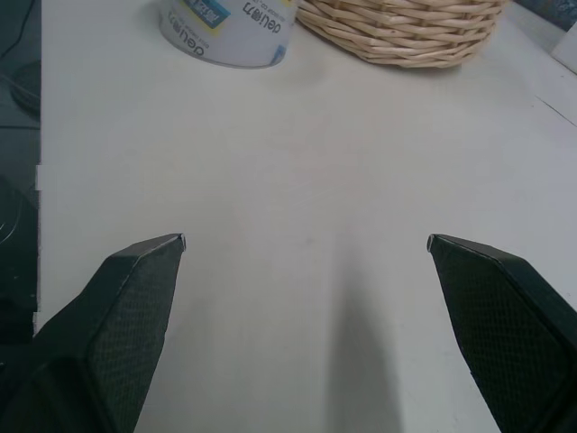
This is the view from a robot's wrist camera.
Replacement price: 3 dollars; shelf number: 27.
which of the basket wall at (406, 32) and the spot at (325, 357) does the camera see from farther away the basket wall at (406, 32)
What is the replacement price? The replacement price is 3 dollars.
What's the camera's distance to the spot at (251, 53) in centimeters? 21.7 cm
How far from the camera would you say the spot at (257, 284) is in centimeters? 12.6 cm
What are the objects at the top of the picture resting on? They are resting on a white tabletop.
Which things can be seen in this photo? There is a white table, a woven basket, a round pale item with printed lettering, and two dark gripper fingers.
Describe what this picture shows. A gripper with two dark, textured fingers is held over a mostly empty white table, with a wicker basket and a round, pale printed item at the far side.
